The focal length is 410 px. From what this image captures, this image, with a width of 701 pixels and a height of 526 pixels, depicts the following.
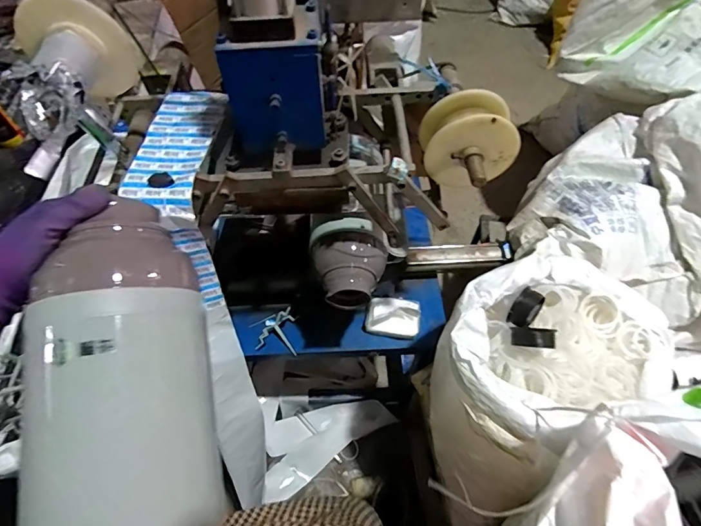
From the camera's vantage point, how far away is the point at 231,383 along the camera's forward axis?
78.8 centimetres

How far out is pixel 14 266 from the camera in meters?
0.372

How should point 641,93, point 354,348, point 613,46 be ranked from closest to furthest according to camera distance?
1. point 354,348
2. point 641,93
3. point 613,46

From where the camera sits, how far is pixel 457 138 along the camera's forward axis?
590 millimetres

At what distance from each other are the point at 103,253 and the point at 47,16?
329 millimetres

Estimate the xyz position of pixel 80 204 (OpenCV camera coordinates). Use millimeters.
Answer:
(-250, -54, 376)

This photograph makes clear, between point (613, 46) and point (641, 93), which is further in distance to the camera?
point (613, 46)

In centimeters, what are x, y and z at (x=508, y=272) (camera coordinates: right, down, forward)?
(27.2, 1.6, 70.0)

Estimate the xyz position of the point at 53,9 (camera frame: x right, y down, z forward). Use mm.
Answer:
(-349, -297, 478)

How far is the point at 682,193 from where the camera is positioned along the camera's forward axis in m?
0.845

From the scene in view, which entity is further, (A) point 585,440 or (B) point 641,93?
(B) point 641,93

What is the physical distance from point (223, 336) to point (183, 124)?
1.234ft

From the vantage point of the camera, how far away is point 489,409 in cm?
61.7

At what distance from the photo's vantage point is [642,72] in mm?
1176

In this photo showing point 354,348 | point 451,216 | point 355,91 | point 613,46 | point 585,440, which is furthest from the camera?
point 451,216

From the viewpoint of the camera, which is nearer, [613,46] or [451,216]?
[613,46]

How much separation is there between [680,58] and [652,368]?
946 millimetres

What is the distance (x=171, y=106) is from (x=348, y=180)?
33.5cm

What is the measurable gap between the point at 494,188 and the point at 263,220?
172.8cm

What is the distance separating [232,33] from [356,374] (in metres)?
1.282

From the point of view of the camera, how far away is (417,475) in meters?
1.195

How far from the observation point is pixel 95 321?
0.340 metres

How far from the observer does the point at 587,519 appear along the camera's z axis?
37.2cm
